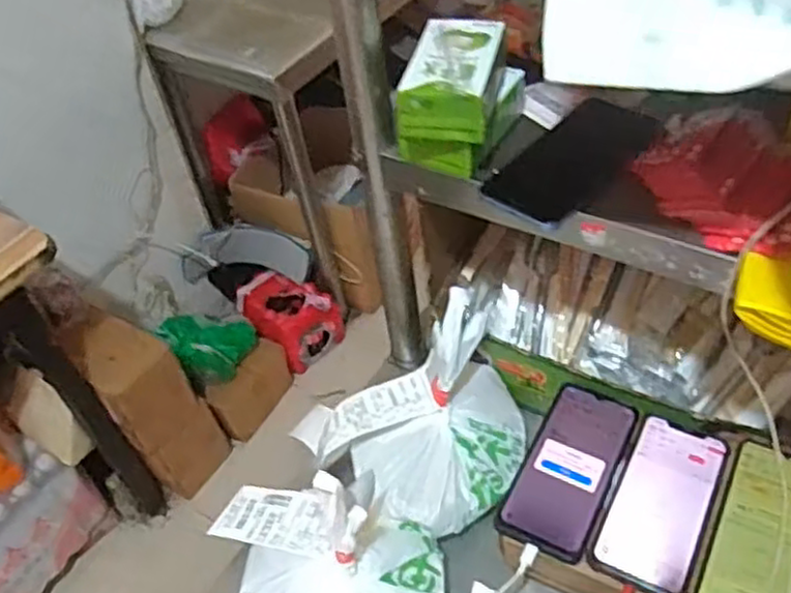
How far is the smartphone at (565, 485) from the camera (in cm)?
65.9
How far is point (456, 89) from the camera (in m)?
0.561
